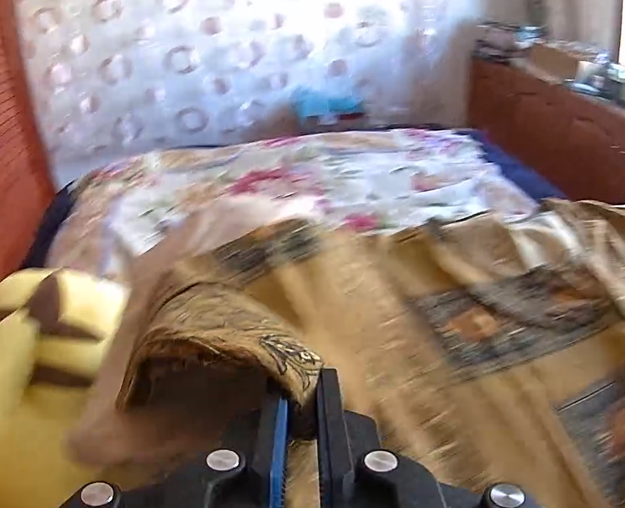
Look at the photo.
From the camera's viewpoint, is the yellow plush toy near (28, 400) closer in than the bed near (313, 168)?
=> yes
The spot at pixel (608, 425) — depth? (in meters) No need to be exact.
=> 0.20
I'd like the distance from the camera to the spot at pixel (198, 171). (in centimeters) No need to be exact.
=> 117
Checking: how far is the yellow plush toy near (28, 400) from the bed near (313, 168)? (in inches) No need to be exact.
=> 39
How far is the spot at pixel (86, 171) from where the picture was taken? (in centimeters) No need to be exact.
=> 181
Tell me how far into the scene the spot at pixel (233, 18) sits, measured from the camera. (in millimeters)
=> 1621
